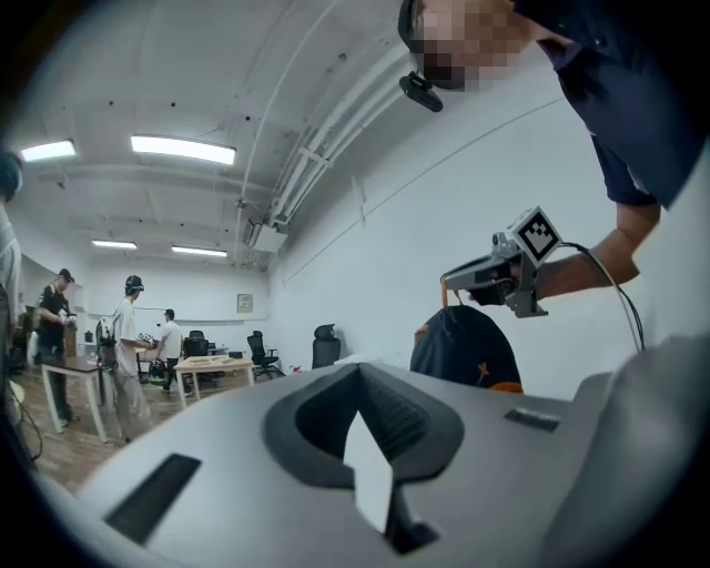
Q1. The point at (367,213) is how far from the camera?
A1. 154 cm

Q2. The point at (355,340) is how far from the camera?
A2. 161 cm

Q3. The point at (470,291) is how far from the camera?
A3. 26 cm

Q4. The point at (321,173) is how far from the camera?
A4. 164 cm

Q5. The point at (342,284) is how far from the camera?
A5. 182 cm

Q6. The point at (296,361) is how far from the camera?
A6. 286 cm

